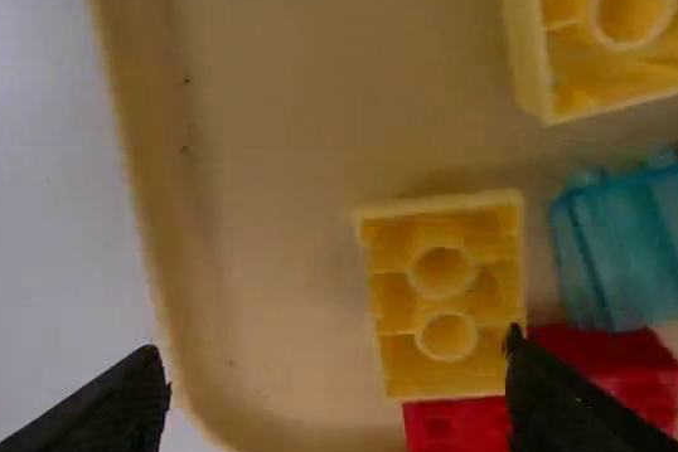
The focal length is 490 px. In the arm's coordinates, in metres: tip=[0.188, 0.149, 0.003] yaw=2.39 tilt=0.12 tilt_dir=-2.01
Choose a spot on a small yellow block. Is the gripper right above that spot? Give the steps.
Small yellow block: pixel (449, 301)
Where the gripper would land: (341, 278)
Offset right in the image ≈ 0.024 m
Offset up in the image ≈ 0.007 m, ignoring height (the point only appears below the landing spot because of the viewpoint)
Image right, in the arm's axes = (cos(yaw), sin(yaw)) = (cos(2.39), sin(2.39)) = (-0.731, 0.683)
Image up, in the arm's axes = (-sin(yaw), cos(yaw)) = (-0.683, -0.731)
Move = offset right × image right + offset up × image up = 0.024 × (-0.731, 0.683) + 0.007 × (-0.683, -0.731) = (-0.022, 0.011) m
Goal = tip + move = (0.188, 0.149) + (-0.022, 0.011) = (0.166, 0.160) m
Distance to move = √((-0.022)² + 0.011²) = 0.025 m
Lined up (within 0.02 m)? 0.025 ≥ 0.02, so no
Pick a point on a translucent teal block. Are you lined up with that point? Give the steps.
Translucent teal block: pixel (639, 243)
Where the gripper would land: (341, 278)
Offset right in the image ≈ 0.065 m
Offset up in the image ≈ 0.018 m
Image right, in the arm's axes = (cos(yaw), sin(yaw)) = (cos(2.39), sin(2.39)) = (-0.731, 0.683)
Image up, in the arm's axes = (-sin(yaw), cos(yaw)) = (-0.683, -0.731)
Move = offset right × image right + offset up × image up = 0.065 × (-0.731, 0.683) + 0.018 × (-0.683, -0.731) = (-0.060, 0.031) m
Goal = tip + move = (0.188, 0.149) + (-0.060, 0.031) = (0.128, 0.180) m
Distance to move = √((-0.060)² + 0.031²) = 0.068 m
Lined up (within 0.02 m)? 0.068 ≥ 0.02, so no
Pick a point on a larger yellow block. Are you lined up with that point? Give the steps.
Larger yellow block: pixel (626, 4)
Where the gripper would land: (341, 278)
Offset right in the image ≈ 0.048 m
Offset up in the image ≈ 0.066 m
Image right, in the arm's axes = (cos(yaw), sin(yaw)) = (cos(2.39), sin(2.39)) = (-0.731, 0.683)
Image up, in the arm's axes = (-sin(yaw), cos(yaw)) = (-0.683, -0.731)
Move = offset right × image right + offset up × image up = 0.048 × (-0.731, 0.683) + 0.066 × (-0.683, -0.731) = (-0.080, -0.015) m
Goal = tip + move = (0.188, 0.149) + (-0.080, -0.015) = (0.108, 0.134) m
Distance to move = √((-0.080)² + (-0.015)²) = 0.081 m
Lined up (within 0.02 m)? 0.081 ≥ 0.02, so no
